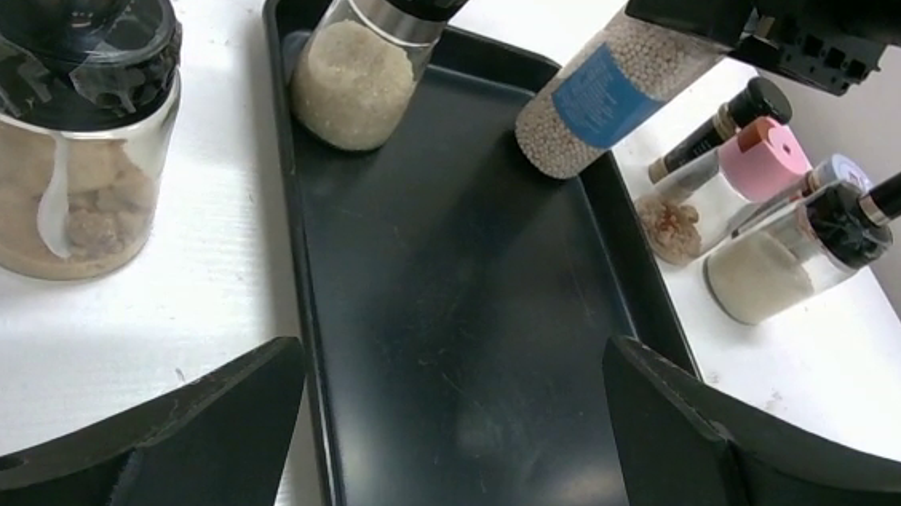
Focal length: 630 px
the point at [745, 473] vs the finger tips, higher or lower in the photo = Lower.
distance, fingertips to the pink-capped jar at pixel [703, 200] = 32.4 centimetres.
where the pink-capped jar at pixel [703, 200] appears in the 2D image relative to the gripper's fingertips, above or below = Above.
